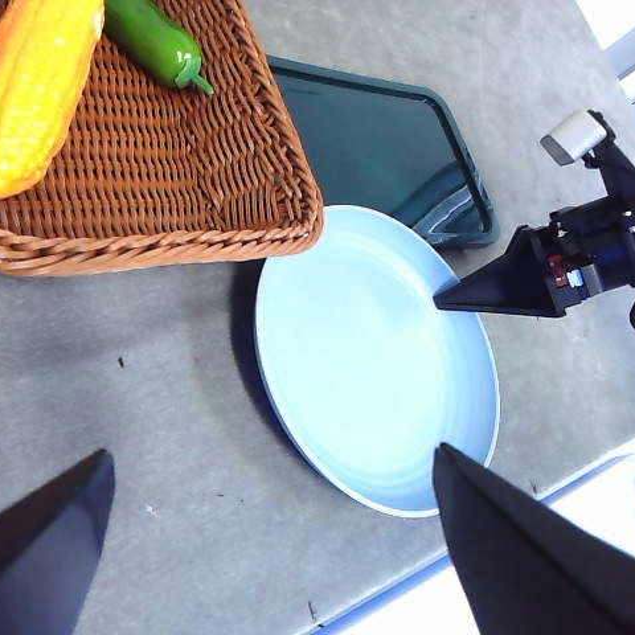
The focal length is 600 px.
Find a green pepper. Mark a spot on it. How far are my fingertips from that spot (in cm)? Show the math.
Where the fingertips would meet: pixel (280, 462), depth ≈ 12.3 cm
Green pepper: pixel (159, 42), depth ≈ 34.5 cm
Ahead = object depth − fingertip depth = 34.5 − 12.3 = 22.2 cm
Right of the fingertips ≈ -6.8 cm
Down from the fingertips ≈ -18.7 cm
Total distance = √(ahead² + right² + down²) = √(22.2² + (-6.8)² + (-18.7)²) = 29.8 cm
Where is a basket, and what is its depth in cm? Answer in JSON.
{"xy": [185, 173], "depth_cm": 35.9}
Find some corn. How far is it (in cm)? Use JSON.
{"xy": [27, 86], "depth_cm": 27.0}
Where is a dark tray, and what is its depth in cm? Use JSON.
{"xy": [372, 146], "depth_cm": 49.5}
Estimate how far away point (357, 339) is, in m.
0.397
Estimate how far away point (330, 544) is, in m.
0.329
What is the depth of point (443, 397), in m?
0.422
